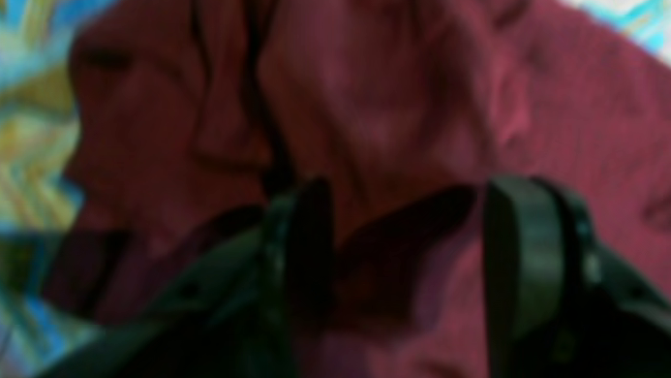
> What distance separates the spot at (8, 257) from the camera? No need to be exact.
18 cm.
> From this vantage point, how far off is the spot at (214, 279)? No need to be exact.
That's 9 cm.
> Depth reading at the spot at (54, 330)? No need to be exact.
Depth: 18 cm.
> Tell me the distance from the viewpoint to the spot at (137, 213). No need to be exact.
Depth: 18 cm.
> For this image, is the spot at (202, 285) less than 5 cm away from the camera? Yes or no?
No.
